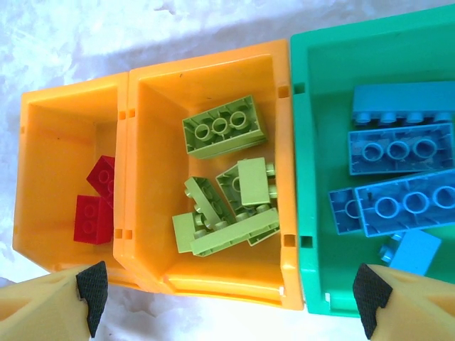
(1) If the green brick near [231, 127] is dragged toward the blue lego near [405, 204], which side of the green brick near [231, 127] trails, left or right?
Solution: left
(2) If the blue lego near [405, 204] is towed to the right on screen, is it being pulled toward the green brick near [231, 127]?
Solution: no
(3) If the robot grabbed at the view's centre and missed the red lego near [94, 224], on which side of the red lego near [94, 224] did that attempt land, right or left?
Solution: right
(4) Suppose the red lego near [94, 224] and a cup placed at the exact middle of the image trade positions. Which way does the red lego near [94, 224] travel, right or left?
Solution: right
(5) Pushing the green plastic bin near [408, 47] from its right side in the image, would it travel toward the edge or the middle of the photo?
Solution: the middle
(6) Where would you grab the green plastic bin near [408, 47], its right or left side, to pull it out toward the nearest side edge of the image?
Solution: right
